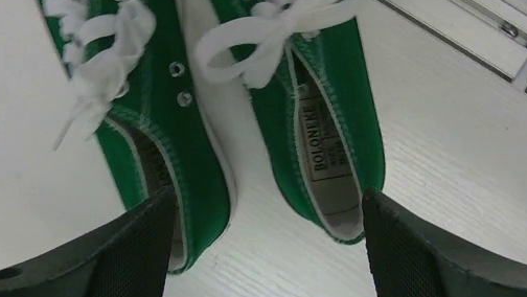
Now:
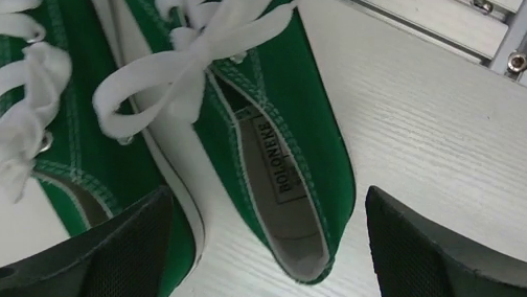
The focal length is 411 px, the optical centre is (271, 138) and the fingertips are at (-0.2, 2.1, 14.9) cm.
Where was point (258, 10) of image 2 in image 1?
out of view
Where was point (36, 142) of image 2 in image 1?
[117, 86]
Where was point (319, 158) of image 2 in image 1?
[362, 137]
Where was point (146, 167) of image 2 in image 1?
[198, 129]
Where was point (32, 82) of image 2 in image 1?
[123, 33]
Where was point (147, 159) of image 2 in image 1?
[199, 123]
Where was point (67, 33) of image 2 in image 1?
out of view
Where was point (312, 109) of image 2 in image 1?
[360, 95]
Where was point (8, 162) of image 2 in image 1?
[91, 100]
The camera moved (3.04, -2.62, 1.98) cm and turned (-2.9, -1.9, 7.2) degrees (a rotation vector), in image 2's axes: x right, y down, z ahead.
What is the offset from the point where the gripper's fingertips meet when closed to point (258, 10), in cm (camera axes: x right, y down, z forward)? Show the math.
Match in image 1: out of view, so can't triangulate
Depth by eye ≈ 15.1 cm
Right of the camera = (x - centre x) * depth / focal length = (258 - 271) * 15.1 / 411 = -0.5 cm
Down from the camera = (y - centre y) * depth / focal length = (10 - 138) * 15.1 / 411 = -4.7 cm
From the fingertips = (right, down, depth) - fingertips = (-0.5, -4.7, 15.1) - (-0.2, 2.1, 14.9) = (-0.3, -6.8, 0.2) cm
Between the fingers? no
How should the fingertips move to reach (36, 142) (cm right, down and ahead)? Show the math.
Match in image 1: (117, 86)
Lens distortion: small
Corrected for the turn = (117, 86) rotated by (2.9, 1.9, -7.2) degrees = (125, 84)
Shift in x = 125 - 36 = 89 px
Pixels from centre = 125 - 271 = -146 px
Depth = (focal length * move right - pixels from centre * move ahead) / shift = (411 * 3.04 - (-146) * 1.98) / 89 = (1249.44 - (-289.08)) / 89 = 1538.52 / 89 = 17.3 cm
Right of the camera ≈ -10.1 cm
Down from the camera ≈ 0.2 cm
From the fingertips = (right, down, depth) - fingertips = (-10.1, 0.2, 17.3) - (-0.2, 2.1, 14.9) = (-9.9, -1.9, 2.4) cm
Between the fingers? no
